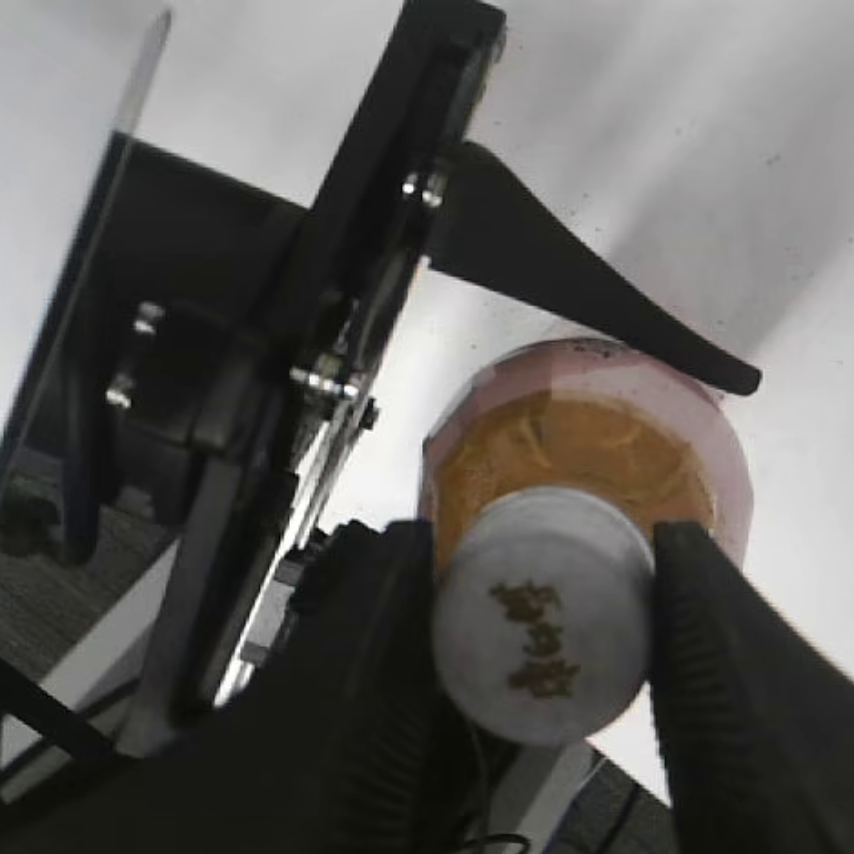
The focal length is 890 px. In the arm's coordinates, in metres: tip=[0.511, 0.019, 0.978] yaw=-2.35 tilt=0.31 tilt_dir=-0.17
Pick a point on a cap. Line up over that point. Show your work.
Cap: at (543, 610)
Spot straight below the gripper: (547, 590)
Error right in the image ≈ 0.001 m
Error up in the image ≈ 0.002 m
Image right, in the arm's axes = (cos(yaw), sin(yaw)) = (cos(-2.35), sin(-2.35)) = (-0.703, -0.711)
Image up, in the arm's axes = (-sin(yaw), cos(yaw)) = (0.711, -0.703)
Move = error right * image right + error up * image up = 0.001 * (-0.703, -0.711) + 0.002 * (0.711, -0.703) = (0.001, -0.002) m
Target = tip + move = (0.511, 0.019) + (0.001, -0.002) = (0.512, 0.017) m
Length of the move = sqrt(0.001^2 + (-0.002)^2) = 0.002 m
Lined up before moving (within 0.02 m)? 0.002 < 0.02, so yes
